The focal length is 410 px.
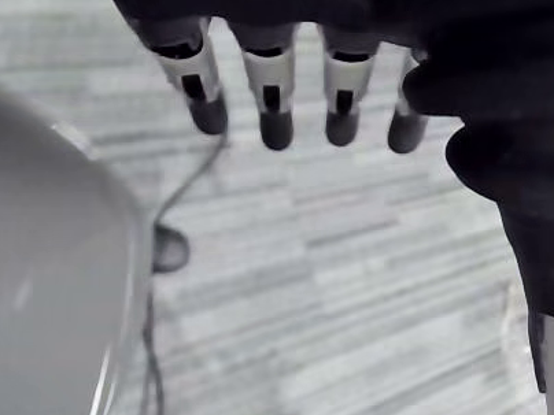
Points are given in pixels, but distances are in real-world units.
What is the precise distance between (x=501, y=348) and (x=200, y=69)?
0.783 m

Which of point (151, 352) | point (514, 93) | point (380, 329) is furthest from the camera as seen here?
point (380, 329)

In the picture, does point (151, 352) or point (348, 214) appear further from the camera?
point (348, 214)

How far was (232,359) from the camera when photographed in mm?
582

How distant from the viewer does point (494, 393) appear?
0.696 m

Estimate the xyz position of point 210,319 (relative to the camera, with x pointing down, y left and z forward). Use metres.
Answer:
(0.159, 0.093, 0.587)

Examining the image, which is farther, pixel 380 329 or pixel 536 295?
pixel 380 329

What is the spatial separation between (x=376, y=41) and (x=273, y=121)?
86mm

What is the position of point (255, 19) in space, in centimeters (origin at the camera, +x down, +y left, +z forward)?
(-4.6, 0.5, 10.5)

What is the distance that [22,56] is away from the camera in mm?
598

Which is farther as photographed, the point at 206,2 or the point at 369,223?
the point at 369,223

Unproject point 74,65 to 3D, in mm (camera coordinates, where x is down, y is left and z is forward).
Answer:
(-200, 283, 617)

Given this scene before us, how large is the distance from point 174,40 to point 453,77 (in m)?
0.095

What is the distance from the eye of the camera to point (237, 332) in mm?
594

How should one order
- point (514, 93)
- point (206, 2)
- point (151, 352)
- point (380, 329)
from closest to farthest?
point (514, 93) < point (206, 2) < point (151, 352) < point (380, 329)

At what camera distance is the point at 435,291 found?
709 millimetres

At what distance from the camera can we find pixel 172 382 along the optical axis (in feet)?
1.814

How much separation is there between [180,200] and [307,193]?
20.2 centimetres

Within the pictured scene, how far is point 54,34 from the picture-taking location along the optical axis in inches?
24.33

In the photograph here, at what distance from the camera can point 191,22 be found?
0.119m

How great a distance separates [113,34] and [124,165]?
0.660ft

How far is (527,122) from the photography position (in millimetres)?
49

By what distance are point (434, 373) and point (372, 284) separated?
0.183 metres
